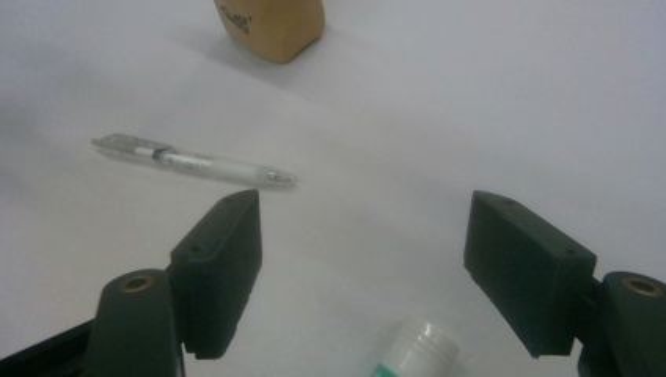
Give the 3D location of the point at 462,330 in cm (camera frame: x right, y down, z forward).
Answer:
(6.3, 6.8, 16.3)

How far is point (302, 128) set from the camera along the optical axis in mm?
232

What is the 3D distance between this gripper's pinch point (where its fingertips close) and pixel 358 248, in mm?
80

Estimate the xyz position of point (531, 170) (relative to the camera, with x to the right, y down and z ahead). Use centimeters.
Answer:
(11.9, -1.2, 20.2)

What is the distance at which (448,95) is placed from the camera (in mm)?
235

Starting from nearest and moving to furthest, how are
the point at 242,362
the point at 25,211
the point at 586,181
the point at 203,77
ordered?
the point at 242,362, the point at 586,181, the point at 25,211, the point at 203,77

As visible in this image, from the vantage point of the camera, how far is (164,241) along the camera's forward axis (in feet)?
0.66

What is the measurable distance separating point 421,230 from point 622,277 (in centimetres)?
12.4

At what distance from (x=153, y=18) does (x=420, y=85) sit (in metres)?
0.25

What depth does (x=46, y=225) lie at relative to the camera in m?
0.21

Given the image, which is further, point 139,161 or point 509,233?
point 139,161

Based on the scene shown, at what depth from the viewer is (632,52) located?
240 millimetres

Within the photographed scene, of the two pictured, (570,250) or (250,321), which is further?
(250,321)

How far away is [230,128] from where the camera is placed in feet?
0.78

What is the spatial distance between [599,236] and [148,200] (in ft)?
0.86

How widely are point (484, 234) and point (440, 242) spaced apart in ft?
0.32

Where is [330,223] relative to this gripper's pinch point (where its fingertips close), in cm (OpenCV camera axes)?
(-1.0, 1.1, 8.4)

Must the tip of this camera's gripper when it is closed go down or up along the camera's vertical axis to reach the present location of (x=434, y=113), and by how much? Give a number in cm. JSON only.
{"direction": "up", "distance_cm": 5.9}

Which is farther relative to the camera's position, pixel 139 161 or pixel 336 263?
pixel 139 161

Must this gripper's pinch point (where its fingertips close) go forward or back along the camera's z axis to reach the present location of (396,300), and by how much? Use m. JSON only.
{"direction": "forward", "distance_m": 0.061}

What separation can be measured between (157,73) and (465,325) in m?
0.28

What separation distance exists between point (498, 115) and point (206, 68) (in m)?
0.22

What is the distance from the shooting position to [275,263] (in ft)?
0.62

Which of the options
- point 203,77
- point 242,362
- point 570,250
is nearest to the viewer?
point 570,250

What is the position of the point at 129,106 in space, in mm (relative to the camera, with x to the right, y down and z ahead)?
(-153, -63, 256)

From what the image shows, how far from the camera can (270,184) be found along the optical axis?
21.0 cm

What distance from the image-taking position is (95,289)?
0.19 metres
